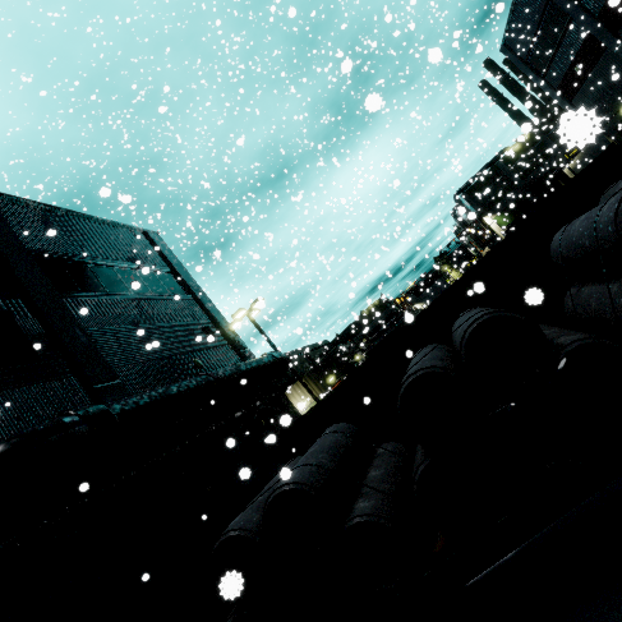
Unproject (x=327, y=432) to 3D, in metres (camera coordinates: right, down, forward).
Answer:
(0.29, 1.89, 6.48)

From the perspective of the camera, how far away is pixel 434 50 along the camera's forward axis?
4.24m

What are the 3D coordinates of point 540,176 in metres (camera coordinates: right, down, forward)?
(40.04, -23.16, 66.62)

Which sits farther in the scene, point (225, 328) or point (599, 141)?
point (599, 141)

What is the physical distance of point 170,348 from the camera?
50.2ft

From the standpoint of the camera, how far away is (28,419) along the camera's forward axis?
9.50 m

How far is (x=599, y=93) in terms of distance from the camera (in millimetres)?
25029

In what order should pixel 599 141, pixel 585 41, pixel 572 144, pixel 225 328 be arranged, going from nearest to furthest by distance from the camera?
pixel 572 144 → pixel 225 328 → pixel 585 41 → pixel 599 141

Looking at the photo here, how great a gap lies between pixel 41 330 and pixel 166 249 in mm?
9604

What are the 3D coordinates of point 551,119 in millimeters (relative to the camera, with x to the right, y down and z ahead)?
(41749, -33093, 65867)

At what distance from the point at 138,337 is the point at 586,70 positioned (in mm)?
30657

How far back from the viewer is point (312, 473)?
4934 mm

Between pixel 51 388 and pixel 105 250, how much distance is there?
7656 millimetres

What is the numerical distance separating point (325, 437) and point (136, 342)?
9.81m

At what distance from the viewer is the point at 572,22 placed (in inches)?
884

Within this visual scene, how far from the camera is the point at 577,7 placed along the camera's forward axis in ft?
69.2

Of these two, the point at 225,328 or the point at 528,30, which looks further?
the point at 528,30

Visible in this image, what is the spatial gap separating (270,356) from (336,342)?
201 feet

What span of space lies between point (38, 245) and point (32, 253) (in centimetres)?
59

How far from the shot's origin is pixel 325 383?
40021mm

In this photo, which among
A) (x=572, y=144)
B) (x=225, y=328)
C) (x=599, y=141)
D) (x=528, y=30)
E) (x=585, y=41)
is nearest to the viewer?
(x=572, y=144)

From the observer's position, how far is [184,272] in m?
20.1
